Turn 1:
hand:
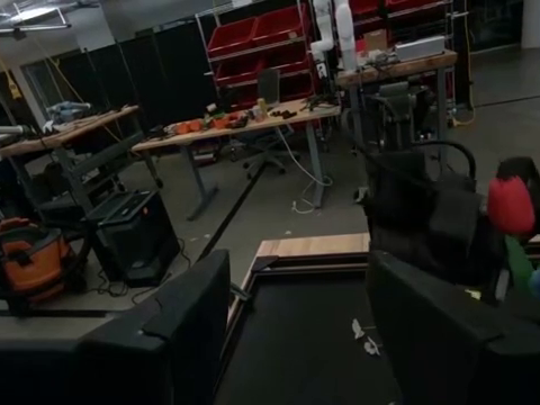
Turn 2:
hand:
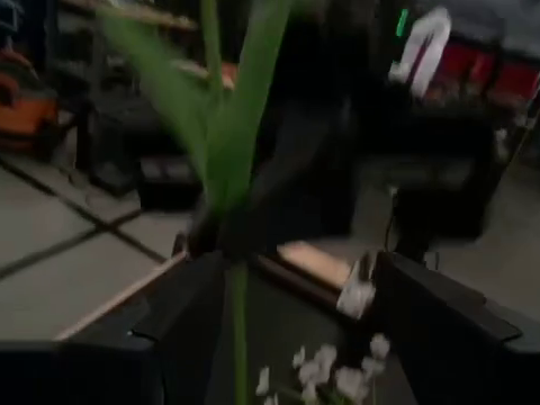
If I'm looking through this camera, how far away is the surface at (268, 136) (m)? 0.20
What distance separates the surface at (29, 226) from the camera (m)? 1.96
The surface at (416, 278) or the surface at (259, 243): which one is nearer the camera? surface at (416, 278)
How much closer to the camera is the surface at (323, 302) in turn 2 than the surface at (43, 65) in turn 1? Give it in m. 4.35
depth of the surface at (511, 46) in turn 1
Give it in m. 5.94
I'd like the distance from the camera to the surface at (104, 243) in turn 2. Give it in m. 2.01
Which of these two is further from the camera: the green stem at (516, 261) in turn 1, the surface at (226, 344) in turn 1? surface at (226, 344) in turn 1
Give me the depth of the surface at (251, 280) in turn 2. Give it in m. 0.72
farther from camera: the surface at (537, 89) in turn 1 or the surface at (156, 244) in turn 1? surface at (537, 89) in turn 1
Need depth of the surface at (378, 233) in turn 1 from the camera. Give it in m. 0.40
